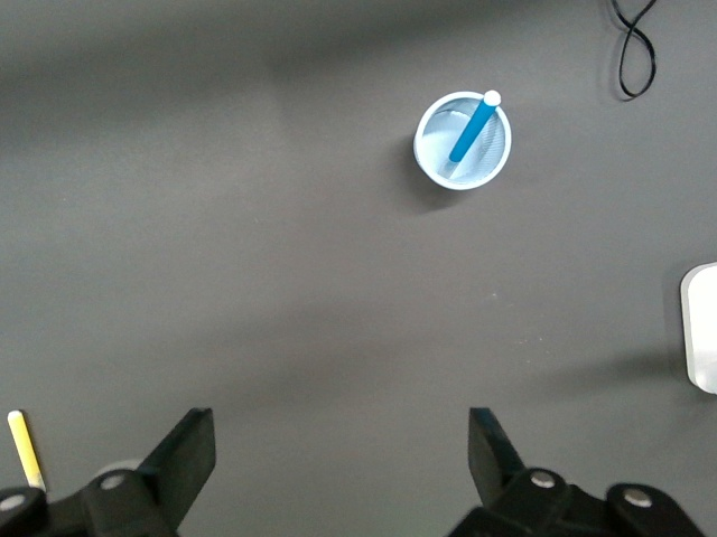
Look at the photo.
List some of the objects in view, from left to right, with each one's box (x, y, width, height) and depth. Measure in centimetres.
yellow marker: [8, 411, 38, 80], 59.5 cm
white cup: [413, 92, 99, 98], 48.6 cm
blue marker: [441, 91, 60, 86], 38.2 cm
black cable: [611, 0, 46, 100], 47.0 cm

